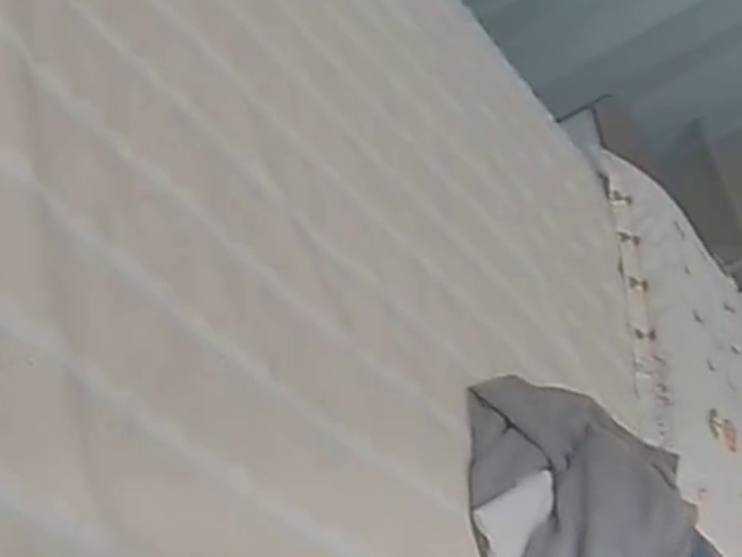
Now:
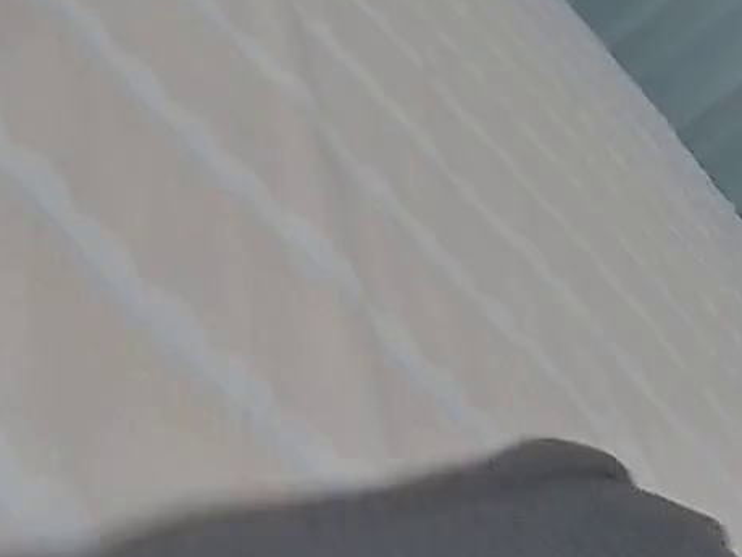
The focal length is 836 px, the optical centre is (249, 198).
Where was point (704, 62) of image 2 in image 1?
out of view
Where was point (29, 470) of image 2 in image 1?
out of view
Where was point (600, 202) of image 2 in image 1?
out of view
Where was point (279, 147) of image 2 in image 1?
out of view
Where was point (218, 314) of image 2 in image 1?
out of view
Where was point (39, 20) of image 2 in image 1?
out of view
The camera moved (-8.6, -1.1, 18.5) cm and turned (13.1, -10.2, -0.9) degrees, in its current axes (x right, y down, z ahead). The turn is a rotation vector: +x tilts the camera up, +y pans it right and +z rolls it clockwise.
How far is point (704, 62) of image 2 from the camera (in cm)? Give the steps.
Same point in image 1: out of view, so can't triangulate
Depth ≈ 126.9 cm
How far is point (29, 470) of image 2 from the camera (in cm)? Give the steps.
Same point in image 1: out of view, so can't triangulate
Depth ≈ 18.6 cm
